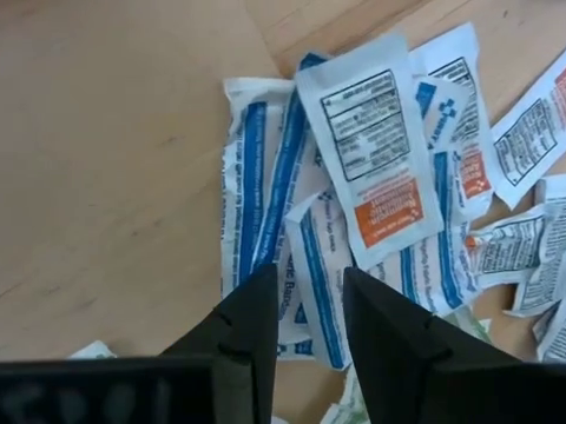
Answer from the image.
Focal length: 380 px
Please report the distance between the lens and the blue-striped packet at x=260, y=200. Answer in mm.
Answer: 105
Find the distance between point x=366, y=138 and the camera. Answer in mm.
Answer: 106
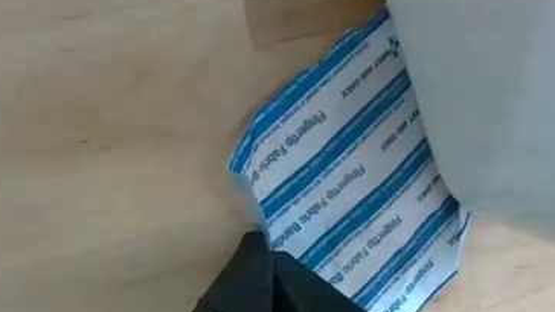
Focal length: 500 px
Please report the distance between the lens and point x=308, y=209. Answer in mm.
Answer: 105
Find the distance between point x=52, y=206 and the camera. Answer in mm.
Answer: 81
